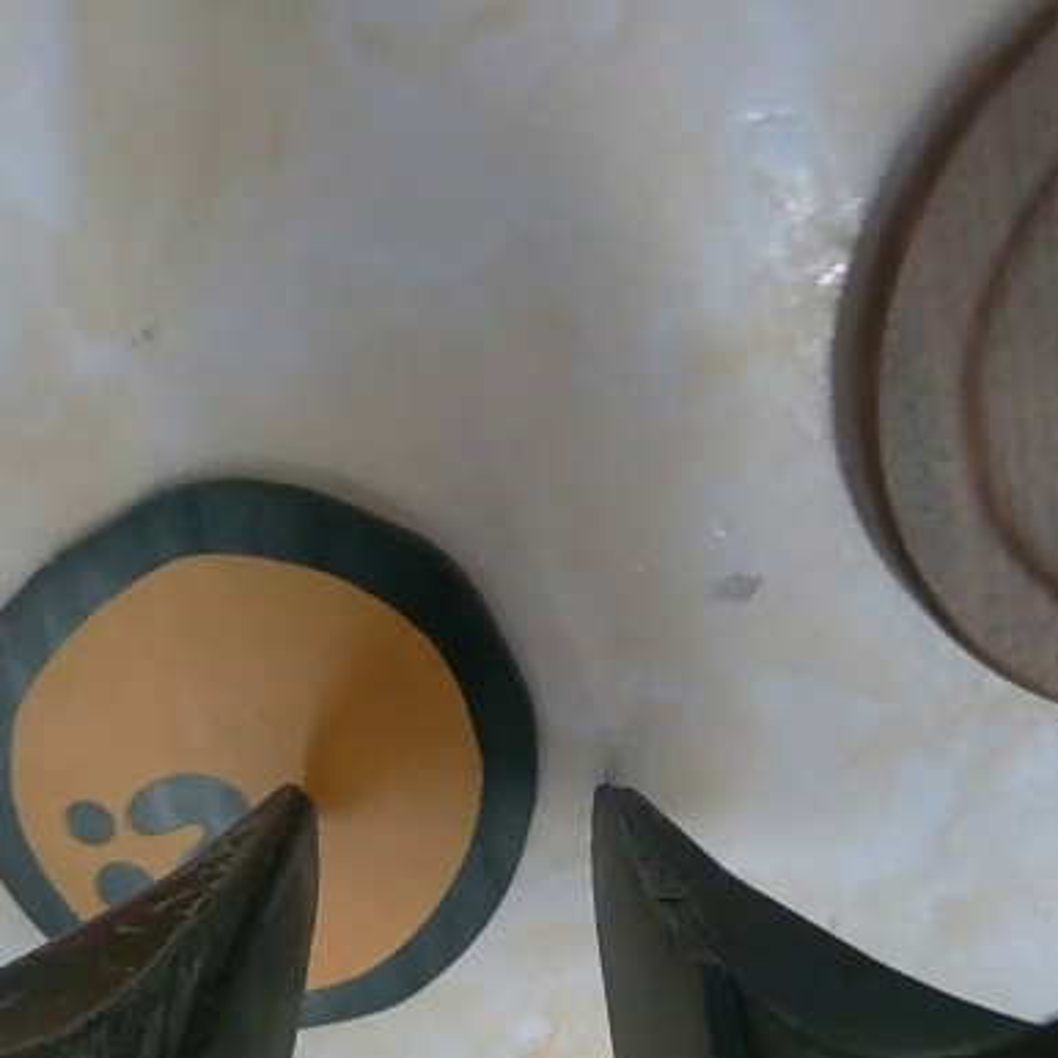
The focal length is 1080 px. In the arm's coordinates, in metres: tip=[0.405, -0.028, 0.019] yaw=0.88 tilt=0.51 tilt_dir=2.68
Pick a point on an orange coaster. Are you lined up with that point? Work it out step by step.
Orange coaster: at (248, 638)
Where the gripper would land: (460, 801)
Gap right in the picture ≈ -0.029 m
Gap up in the picture ≈ 0.024 m
Picture right, in the arm's axes = (cos(yaw), sin(yaw)) = (cos(0.88), sin(0.88)) = (0.637, 0.771)
Picture up, in the arm's axes = (-sin(yaw), cos(yaw)) = (-0.771, 0.637)
Move = gap right * picture right + gap up * picture up = -0.029 * (0.637, 0.771) + 0.024 * (-0.771, 0.637) = (-0.037, -0.007) m
Goal = tip + move = (0.405, -0.028) + (-0.037, -0.007) = (0.368, -0.035) m
Distance to move = sqrt((-0.037)^2 + (-0.007)^2) = 0.038 m
Lined up (within 0.02 m)? 0.038 >= 0.02, so no
